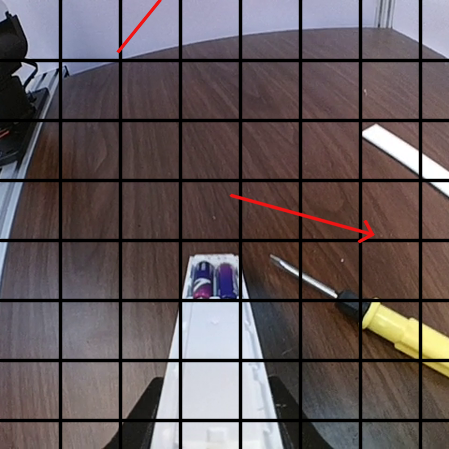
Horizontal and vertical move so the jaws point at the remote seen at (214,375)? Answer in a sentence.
Shift it 0 millimetres left and 15 millimetres up.
